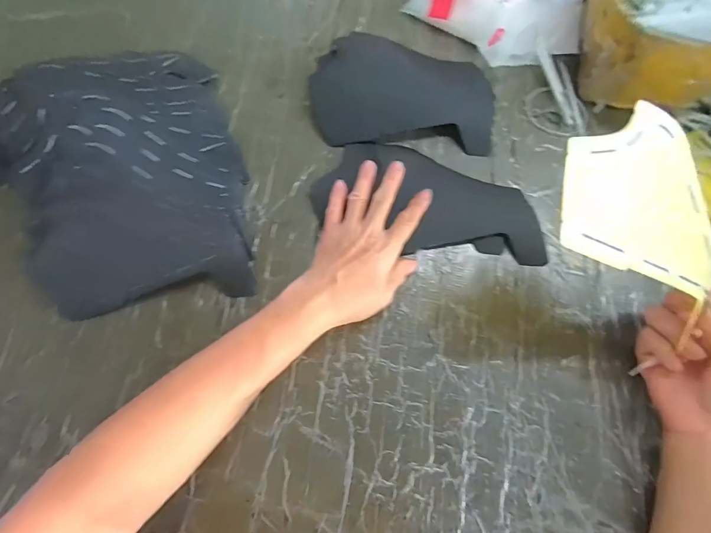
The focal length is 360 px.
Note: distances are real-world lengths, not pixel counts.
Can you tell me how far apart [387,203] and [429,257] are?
0.071 metres

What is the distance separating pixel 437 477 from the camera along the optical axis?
0.304 metres

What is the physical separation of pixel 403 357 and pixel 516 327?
0.361 ft

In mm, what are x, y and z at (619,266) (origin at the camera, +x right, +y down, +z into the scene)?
(164, 0, 225)

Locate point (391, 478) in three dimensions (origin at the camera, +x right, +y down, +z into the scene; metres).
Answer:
(0.031, 0.179, 0.304)

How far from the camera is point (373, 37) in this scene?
41.8cm

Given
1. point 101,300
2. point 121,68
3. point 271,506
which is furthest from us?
point 121,68

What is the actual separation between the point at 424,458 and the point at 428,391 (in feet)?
0.180

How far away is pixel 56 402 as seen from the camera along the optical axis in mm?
327

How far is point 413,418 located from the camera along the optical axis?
0.318 meters

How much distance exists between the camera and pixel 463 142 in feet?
1.300

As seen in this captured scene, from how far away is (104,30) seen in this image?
0.439 m

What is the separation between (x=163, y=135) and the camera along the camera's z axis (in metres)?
0.372

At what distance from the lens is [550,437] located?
1.019 ft

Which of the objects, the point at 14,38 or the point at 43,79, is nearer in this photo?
the point at 43,79

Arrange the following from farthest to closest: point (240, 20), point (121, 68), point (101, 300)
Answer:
point (240, 20)
point (121, 68)
point (101, 300)

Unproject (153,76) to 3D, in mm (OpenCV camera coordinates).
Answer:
(-224, -210, 400)

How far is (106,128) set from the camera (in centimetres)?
35.1

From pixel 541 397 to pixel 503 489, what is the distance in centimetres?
8.3

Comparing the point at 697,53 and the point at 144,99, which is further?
the point at 144,99

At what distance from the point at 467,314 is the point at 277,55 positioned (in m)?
0.369

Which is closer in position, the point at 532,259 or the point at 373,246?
the point at 373,246

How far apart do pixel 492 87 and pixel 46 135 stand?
46.0 cm
